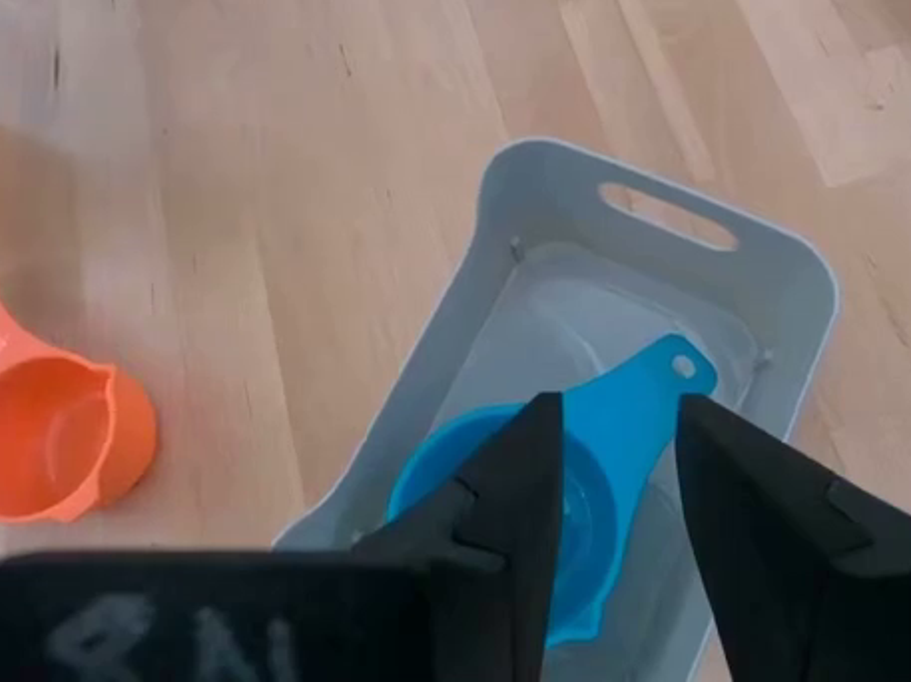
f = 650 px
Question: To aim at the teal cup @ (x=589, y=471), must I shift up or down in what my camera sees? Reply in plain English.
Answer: Down in the wrist-cam view.

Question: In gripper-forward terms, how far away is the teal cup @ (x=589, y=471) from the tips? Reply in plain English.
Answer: Roughly 10.7 cm ahead of the tips.

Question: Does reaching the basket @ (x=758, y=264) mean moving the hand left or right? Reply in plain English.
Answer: Should be right.

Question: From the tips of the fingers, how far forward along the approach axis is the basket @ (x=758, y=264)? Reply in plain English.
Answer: 15.0 cm in the pointing direction.

